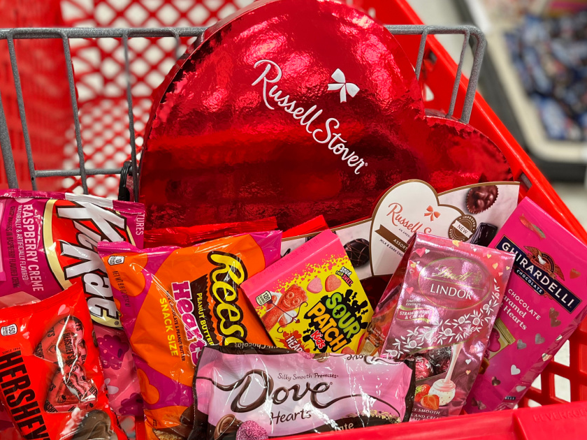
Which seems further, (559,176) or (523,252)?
(559,176)

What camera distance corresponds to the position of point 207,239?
79 centimetres

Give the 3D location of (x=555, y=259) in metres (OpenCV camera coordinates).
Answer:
(0.33, 0.05, 0.73)

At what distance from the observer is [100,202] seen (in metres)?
0.72

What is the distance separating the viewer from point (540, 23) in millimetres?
2549

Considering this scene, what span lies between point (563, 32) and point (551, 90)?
31 centimetres

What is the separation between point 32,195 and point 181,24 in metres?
1.03

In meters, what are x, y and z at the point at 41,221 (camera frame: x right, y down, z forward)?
(-0.32, 0.00, 0.71)

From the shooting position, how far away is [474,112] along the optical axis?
3.10 feet

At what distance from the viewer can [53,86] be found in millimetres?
1363

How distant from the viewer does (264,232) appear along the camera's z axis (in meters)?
0.75

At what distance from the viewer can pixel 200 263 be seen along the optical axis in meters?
0.72

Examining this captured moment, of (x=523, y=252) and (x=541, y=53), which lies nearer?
(x=523, y=252)

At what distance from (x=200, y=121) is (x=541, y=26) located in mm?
2297

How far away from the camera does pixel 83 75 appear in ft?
4.70

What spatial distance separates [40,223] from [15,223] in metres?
0.03

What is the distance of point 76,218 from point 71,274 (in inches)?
3.0

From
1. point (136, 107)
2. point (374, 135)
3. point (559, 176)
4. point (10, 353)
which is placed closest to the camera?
point (10, 353)

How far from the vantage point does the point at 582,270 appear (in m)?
0.71

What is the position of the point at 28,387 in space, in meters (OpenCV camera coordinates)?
(-0.32, 0.20, 0.67)

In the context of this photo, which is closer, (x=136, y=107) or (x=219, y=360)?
(x=219, y=360)

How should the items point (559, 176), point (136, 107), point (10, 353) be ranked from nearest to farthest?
point (10, 353), point (136, 107), point (559, 176)

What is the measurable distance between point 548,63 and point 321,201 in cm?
198
